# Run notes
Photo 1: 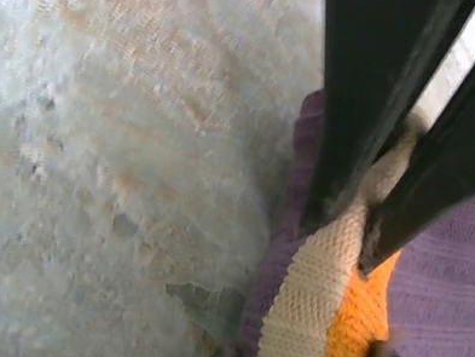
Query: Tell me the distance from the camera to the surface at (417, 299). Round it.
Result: about 5 inches
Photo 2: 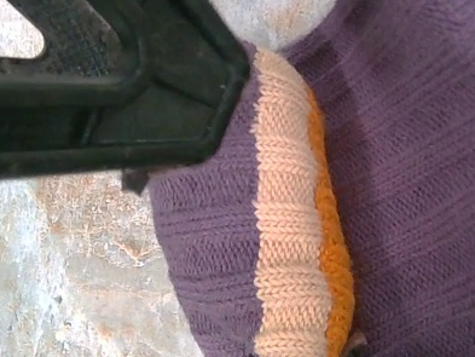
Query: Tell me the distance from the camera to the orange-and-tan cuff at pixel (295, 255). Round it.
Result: about 3 inches
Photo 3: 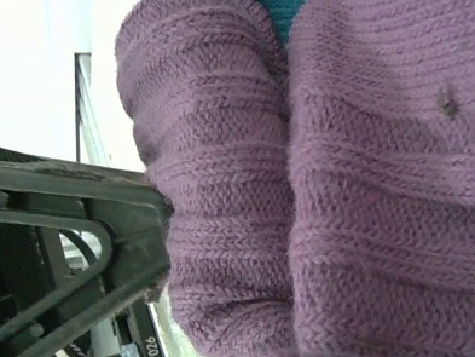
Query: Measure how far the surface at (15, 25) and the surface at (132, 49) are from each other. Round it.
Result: about 15 inches
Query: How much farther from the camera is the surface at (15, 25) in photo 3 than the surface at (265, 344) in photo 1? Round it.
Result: 14 inches
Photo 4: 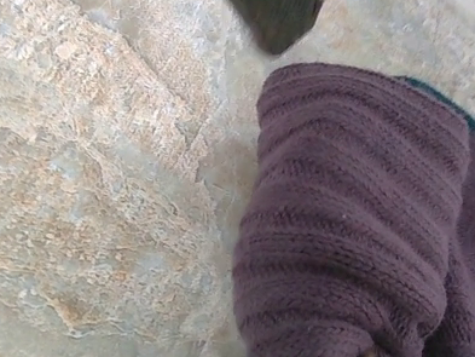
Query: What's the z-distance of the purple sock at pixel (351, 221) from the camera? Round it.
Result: about 3 inches
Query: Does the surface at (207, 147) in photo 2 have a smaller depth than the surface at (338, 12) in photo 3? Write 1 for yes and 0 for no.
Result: 1
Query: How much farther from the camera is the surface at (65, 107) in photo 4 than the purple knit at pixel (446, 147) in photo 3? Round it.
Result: 2 inches
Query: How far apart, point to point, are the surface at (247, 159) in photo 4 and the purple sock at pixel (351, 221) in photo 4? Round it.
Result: about 2 inches
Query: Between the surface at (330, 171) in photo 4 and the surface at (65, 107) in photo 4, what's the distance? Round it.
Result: about 3 inches
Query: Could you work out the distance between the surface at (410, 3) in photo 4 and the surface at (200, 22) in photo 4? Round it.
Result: about 3 inches
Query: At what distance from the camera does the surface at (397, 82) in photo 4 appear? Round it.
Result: about 4 inches
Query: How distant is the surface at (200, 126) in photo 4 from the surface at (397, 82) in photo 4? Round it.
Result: about 2 inches
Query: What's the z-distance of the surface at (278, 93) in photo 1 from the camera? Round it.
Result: about 5 inches
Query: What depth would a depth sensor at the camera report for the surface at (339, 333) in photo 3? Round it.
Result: about 3 inches
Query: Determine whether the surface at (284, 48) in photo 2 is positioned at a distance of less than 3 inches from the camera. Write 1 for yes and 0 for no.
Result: 0
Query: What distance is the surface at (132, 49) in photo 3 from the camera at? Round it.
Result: about 4 inches
